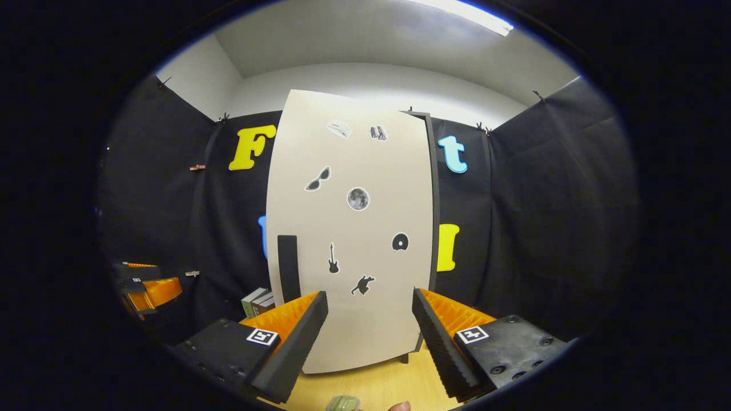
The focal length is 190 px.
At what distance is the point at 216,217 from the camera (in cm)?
55.6

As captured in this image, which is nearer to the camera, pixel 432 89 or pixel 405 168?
pixel 405 168

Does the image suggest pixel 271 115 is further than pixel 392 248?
Yes

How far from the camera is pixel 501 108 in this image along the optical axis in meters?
1.165

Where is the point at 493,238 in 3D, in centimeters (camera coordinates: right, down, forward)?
(81.1, 20.5, 95.9)

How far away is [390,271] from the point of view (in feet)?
1.181

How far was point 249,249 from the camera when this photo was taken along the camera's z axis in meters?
0.592

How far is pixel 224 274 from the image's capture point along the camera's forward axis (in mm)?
534

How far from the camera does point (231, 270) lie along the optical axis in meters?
0.548

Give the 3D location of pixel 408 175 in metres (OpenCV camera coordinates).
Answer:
(0.093, -0.087, 0.393)

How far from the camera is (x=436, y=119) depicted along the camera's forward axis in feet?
3.281

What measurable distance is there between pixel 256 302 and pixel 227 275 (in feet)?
0.782

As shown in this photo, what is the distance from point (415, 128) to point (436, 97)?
1.028m

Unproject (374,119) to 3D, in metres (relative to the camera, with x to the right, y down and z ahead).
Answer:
(0.019, -0.235, 0.370)

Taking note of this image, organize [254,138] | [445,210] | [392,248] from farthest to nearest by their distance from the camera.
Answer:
[445,210] → [254,138] → [392,248]

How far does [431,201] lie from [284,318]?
395 millimetres

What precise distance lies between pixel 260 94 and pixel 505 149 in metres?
1.527

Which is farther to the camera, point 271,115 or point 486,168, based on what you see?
point 486,168

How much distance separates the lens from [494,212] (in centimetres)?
97.9

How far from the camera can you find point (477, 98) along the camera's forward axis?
3.719 feet

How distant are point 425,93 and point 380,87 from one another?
350 millimetres

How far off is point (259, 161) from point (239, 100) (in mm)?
542

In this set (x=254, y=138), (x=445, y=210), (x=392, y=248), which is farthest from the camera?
(x=445, y=210)
